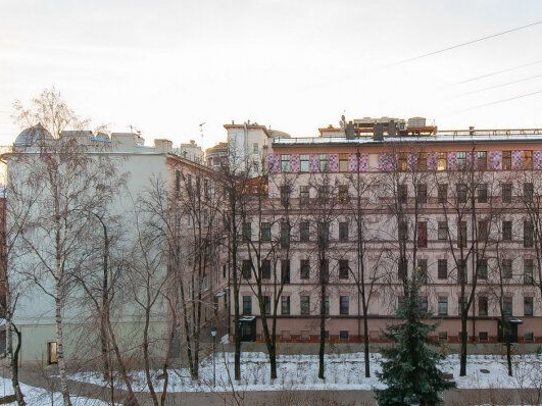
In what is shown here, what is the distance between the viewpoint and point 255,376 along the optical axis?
20.8 meters

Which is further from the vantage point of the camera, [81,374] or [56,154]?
[81,374]

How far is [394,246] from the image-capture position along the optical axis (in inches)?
1020

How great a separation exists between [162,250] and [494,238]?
19.8 metres

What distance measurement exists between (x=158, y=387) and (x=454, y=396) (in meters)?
14.1

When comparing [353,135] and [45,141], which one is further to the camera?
[353,135]

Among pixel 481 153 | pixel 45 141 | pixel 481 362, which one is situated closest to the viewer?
pixel 45 141

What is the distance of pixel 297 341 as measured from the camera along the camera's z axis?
27.0m

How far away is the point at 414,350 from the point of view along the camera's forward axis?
1388 centimetres

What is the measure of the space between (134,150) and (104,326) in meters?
14.2

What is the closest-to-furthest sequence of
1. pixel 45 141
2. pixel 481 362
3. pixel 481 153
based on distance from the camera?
1. pixel 45 141
2. pixel 481 362
3. pixel 481 153

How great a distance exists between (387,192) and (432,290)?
7.31 metres

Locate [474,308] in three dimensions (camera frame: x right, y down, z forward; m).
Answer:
(13.11, 6.81, 24.95)

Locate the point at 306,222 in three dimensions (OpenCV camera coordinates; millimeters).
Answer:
(2157, 1200, 23920)

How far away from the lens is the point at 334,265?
2430 cm

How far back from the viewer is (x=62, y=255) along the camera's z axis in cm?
1929

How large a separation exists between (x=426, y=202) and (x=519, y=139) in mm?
7242

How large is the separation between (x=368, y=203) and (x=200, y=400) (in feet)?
49.3

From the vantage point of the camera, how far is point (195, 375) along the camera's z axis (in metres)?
20.6

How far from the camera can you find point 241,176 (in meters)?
21.6

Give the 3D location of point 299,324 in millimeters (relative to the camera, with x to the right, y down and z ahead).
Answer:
(1998, 8362, 27394)

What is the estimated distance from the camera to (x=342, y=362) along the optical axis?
22550 millimetres
